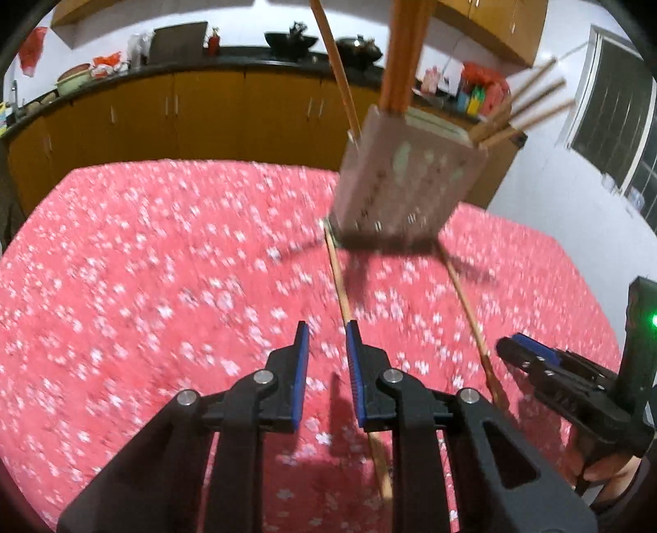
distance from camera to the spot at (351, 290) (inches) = 8.9
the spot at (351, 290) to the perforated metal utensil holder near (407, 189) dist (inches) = 4.2
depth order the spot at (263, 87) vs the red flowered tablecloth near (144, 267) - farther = spot at (263, 87)
